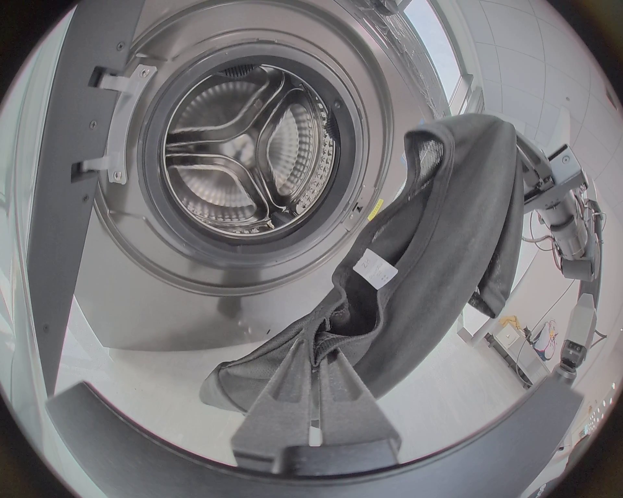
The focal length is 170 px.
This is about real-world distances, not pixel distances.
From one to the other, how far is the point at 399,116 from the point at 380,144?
0.216 feet

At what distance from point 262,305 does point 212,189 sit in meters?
0.354

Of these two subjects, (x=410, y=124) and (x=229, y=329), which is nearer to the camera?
(x=410, y=124)

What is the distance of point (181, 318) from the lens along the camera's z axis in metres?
0.259

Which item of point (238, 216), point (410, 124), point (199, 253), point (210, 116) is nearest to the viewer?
point (199, 253)

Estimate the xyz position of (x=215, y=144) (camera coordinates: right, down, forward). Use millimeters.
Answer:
(-244, -265, 351)

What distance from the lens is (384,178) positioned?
12.33 inches

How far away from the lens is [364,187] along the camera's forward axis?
310 mm

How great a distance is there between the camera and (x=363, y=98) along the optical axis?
19.8 cm

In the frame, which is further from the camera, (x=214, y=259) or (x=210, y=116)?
(x=210, y=116)

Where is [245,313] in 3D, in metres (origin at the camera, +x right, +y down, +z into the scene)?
(-0.144, 0.142, 0.342)

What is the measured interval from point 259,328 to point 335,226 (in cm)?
31.7

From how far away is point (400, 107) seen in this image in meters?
0.220

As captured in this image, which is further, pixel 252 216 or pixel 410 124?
pixel 252 216

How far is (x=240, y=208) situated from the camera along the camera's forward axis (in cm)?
51.3

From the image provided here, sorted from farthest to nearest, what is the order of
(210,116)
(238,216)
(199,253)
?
1. (238,216)
2. (210,116)
3. (199,253)

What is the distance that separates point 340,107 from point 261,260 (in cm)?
27.6

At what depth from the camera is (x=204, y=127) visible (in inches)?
12.48

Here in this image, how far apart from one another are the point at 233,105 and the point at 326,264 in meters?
0.461

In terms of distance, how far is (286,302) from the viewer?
1.289 feet

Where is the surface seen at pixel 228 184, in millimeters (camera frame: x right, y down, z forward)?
(-241, -186, 443)

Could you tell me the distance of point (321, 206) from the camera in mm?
341

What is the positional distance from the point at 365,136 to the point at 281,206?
1.289 ft
